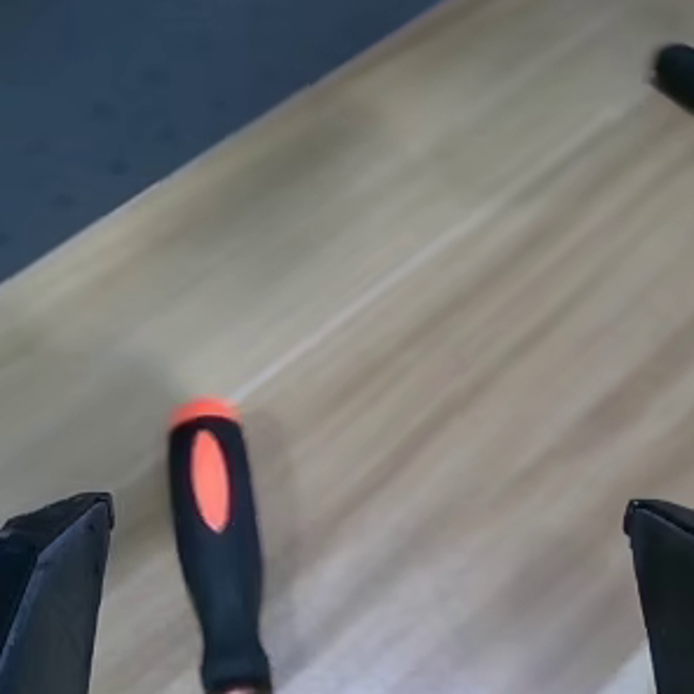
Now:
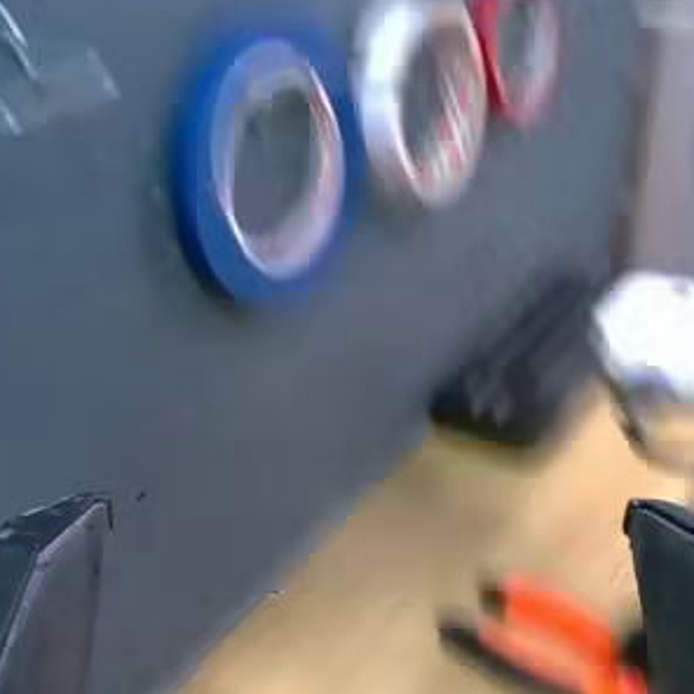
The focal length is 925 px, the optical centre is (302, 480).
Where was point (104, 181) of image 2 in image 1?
out of view
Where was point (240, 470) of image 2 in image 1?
out of view
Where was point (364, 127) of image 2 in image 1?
out of view
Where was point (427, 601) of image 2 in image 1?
[638, 25]
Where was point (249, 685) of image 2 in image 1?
[399, 91]
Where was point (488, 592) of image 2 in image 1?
out of view
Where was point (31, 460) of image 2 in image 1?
out of view
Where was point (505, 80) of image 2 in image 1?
out of view
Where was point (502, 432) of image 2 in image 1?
out of view
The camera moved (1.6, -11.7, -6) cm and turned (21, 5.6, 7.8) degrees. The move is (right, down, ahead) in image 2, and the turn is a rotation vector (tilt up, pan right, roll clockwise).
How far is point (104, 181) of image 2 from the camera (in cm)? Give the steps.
Same point in image 1: out of view, so can't triangulate
Estimated depth ≈ 32.7 cm
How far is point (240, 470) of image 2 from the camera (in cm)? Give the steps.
Same point in image 1: out of view, so can't triangulate
Estimated depth ≈ 44.6 cm
